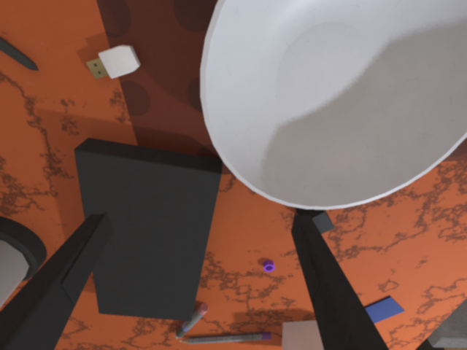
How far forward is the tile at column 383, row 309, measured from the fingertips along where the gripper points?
about 0.113m

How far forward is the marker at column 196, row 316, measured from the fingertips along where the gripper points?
about 0.102m

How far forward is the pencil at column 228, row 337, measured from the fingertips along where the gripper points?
about 0.106m

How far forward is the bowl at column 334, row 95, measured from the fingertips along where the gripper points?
about 0.118m

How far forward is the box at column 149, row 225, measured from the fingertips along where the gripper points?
about 0.093m

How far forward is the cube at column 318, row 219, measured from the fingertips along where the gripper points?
about 0.095m

